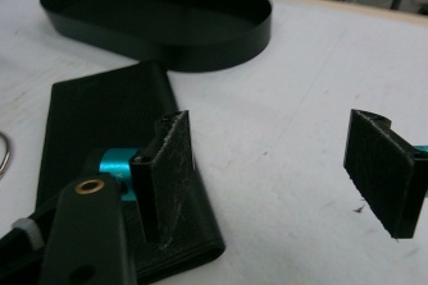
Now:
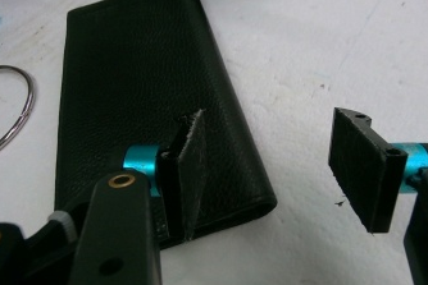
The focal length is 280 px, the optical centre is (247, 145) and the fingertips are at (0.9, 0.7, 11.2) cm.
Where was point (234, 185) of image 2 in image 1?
[192, 231]
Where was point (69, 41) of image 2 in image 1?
[53, 109]
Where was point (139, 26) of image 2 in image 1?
[117, 99]
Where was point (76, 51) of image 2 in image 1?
[58, 118]
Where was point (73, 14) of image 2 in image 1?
[58, 86]
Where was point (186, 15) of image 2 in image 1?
[158, 93]
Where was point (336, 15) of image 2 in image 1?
[277, 98]
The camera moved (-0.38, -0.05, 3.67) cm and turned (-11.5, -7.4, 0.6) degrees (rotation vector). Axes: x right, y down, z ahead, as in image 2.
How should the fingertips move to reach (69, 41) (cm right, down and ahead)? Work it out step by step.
Same point in image 1: (53, 109)
Lens distortion: small
Without the rotation = (53, 109) rotated by (11.5, 7.4, -0.6) degrees = (95, 57)
Disparity in x = 95 - 69 = 26 px
Pixels from centre = 95 - 247 = -152 px
Depth = (focal length * move right - pixels from centre * move ahead) / disparity = (280 * (-0.38) - (-152) * 3.67) / 26 = (-106.4 - (-557.84)) / 26 = 451.44 / 26 = 17.4 cm
Right of the camera ≈ -11.2 cm
Down from the camera ≈ -6.6 cm
Offset = (right, down, depth) - fingertips = (-11.2, -6.6, 17.4) - (0.9, 0.7, 11.2) = (-12.1, -7.3, 6.2) cm
Would closing now pinch that exact spot? no
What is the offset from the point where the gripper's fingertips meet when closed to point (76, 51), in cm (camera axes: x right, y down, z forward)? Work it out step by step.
Same point in image 1: (58, 118)
Lens distortion: small
Without the rotation = (58, 118) rotated by (11.5, 7.4, -0.6) degrees = (100, 65)
Disparity in x = 100 - 76 = 24 px
Pixels from centre = 100 - 247 = -147 px
Depth = (focal length * move right - pixels from centre * move ahead) / disparity = (280 * (-0.38) - (-147) * 3.67) / 24 = (-106.4 - (-539.49)) / 24 = 433.09 / 24 = 18.0 cm
Right of the camera = (x - centre x) * depth / focal length = (76 - 247) * 18.0 / 280 = -11.0 cm
Down from the camera = (y - centre y) * depth / focal length = (51 - 145) * 18.0 / 280 = -6.0 cm
Offset = (right, down, depth) - fingertips = (-11.0, -6.0, 18.0) - (0.9, 0.7, 11.2) = (-11.9, -6.7, 6.8) cm
Would closing now pinch that exact spot? no
